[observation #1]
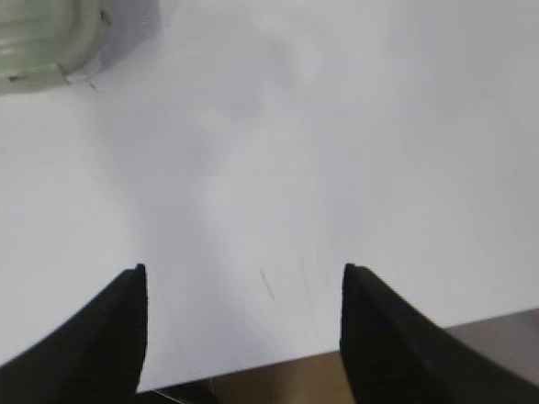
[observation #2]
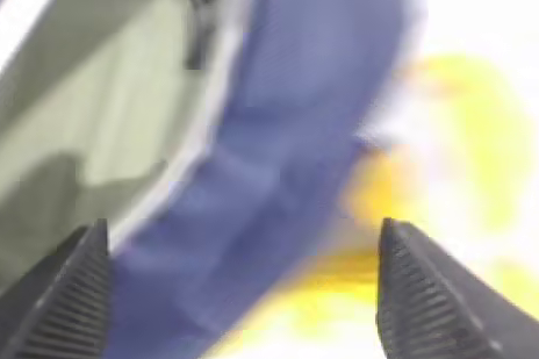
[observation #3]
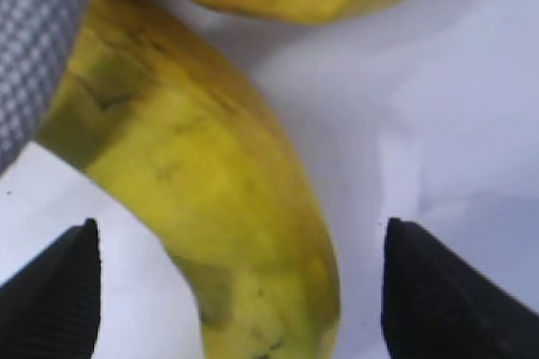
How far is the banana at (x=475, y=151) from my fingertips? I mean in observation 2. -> 12.2 centimeters
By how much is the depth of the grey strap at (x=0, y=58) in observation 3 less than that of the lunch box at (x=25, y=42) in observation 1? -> 17.5 centimeters
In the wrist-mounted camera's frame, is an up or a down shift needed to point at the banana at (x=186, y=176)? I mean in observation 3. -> Up
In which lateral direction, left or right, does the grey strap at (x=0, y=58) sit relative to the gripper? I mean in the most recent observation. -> Left
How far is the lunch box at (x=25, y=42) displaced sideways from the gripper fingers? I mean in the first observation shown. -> Left: 11.6 centimeters
